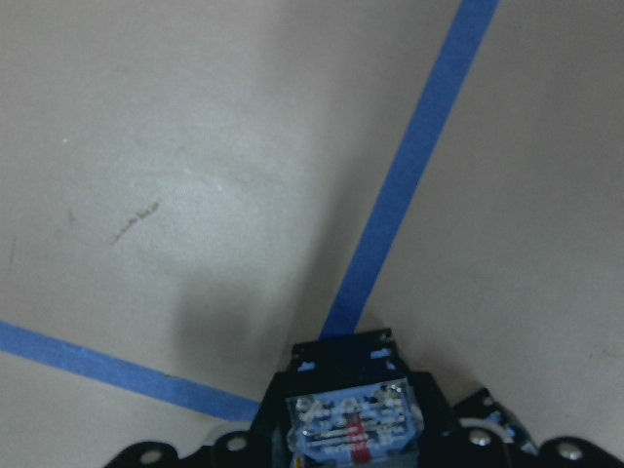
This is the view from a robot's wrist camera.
Along the camera's viewing axis, point (291, 386) is 0.121 m out.
From the lens, point (151, 101) is about 0.125 m away.
Measured from the camera, point (469, 226) is 0.140 m away.
The vector from point (305, 42) to point (217, 193) has a length of 0.049 m.
Point (286, 212) is at a depth of 0.136 m.
